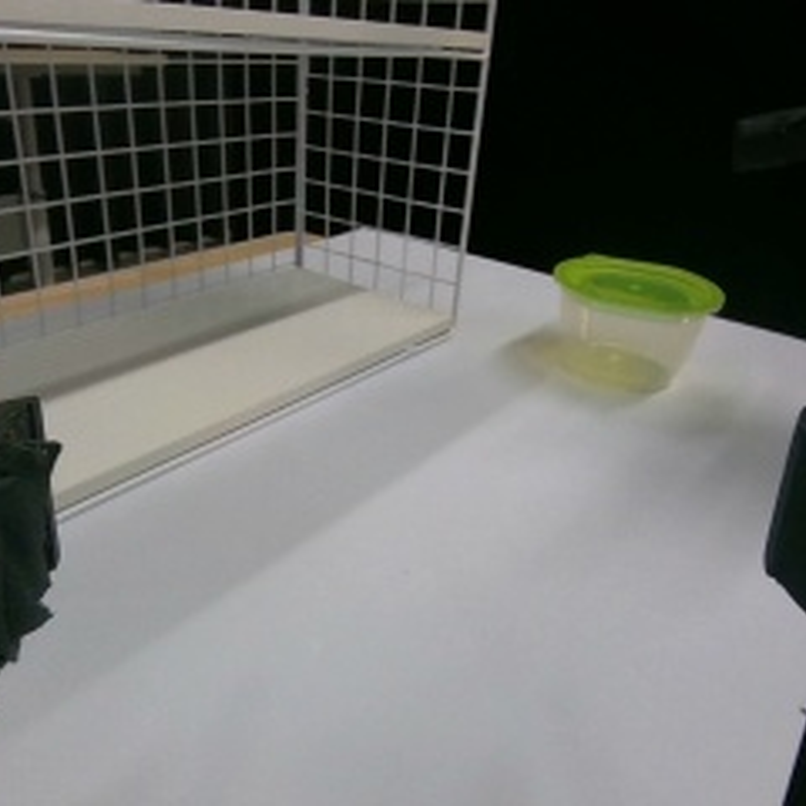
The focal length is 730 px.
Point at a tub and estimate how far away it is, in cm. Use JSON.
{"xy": [636, 314], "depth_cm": 42.8}
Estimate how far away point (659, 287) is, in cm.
47.6
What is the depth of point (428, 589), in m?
0.291
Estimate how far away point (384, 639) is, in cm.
26.5
